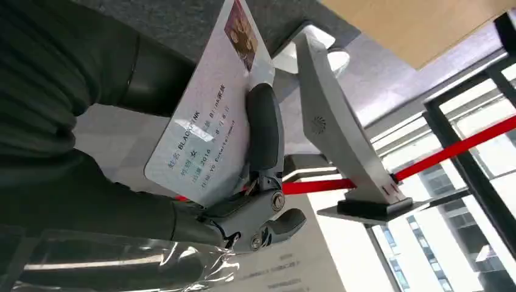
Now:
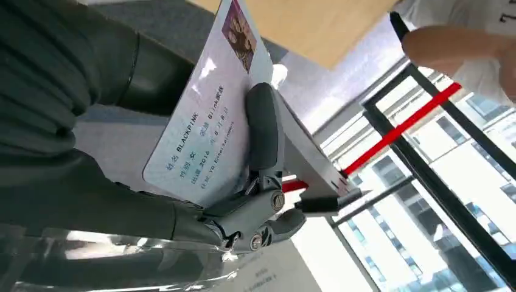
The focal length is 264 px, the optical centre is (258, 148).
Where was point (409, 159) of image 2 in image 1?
[468, 171]
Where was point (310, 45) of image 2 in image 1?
[406, 41]
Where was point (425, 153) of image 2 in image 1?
[487, 168]
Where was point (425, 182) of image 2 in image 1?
[482, 199]
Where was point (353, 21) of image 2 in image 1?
[466, 16]
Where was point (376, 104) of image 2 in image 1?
[441, 105]
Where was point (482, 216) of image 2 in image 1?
out of view
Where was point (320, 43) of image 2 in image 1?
[418, 40]
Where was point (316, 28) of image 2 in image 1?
[420, 23]
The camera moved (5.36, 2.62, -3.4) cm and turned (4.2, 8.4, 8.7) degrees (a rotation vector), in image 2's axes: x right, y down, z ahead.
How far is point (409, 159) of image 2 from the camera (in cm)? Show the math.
Match in image 1: (468, 171)
Lens distortion: small
With the camera's turn undone = (468, 171) rotated by (-4.2, -8.4, -8.7) degrees = (414, 161)
Shift in x = 414 - 409 = 5 px, too small to triangulate
Estimated depth ~ 314.2 cm
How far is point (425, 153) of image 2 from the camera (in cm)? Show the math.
Match in image 1: (487, 168)
Lens distortion: small
With the camera's turn undone = (487, 168) rotated by (-4.2, -8.4, -8.7) degrees = (429, 156)
Shift in x = 429 - 425 = 4 px, too small to triangulate
Estimated depth ~ 313.8 cm
